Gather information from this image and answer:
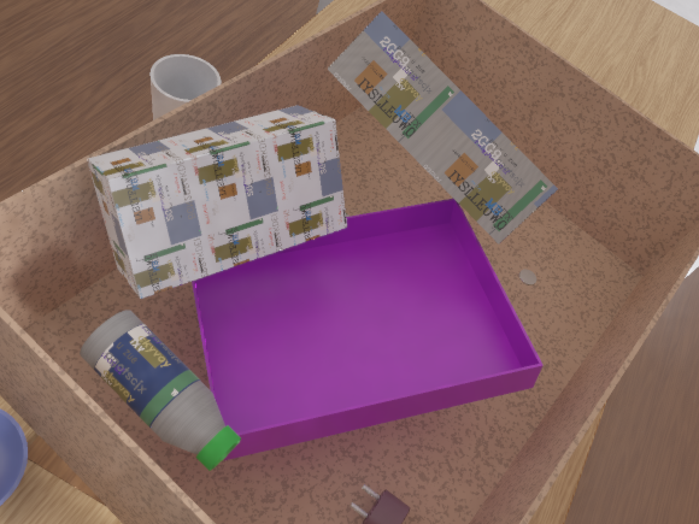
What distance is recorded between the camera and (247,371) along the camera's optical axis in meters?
0.584

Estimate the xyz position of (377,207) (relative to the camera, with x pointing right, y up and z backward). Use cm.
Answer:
(3.2, 6.1, -80.5)

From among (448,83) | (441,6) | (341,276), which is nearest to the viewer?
(448,83)

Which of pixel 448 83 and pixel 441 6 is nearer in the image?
pixel 448 83

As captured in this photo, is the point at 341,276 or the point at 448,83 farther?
the point at 341,276

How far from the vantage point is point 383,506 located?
1.924 feet

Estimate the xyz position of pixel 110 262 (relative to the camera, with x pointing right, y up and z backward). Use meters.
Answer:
(-0.219, 0.000, -0.658)

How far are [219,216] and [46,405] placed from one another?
7.05 inches

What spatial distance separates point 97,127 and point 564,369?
0.756 m

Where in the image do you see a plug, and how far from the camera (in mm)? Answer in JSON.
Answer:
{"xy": [383, 514], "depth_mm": 582}

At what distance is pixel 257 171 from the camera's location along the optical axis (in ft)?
1.762

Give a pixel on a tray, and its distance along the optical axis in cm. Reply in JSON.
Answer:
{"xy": [360, 329], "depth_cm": 61.5}

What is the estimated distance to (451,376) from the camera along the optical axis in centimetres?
58.8

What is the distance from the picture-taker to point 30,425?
0.572 meters

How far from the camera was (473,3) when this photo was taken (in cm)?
79.9

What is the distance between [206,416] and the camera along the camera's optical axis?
0.485 meters

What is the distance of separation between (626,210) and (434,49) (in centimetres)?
29.4

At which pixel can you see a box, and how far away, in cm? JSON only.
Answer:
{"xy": [441, 128], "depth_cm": 61.1}

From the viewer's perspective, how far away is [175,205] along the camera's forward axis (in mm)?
512

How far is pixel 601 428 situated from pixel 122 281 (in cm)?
120.0
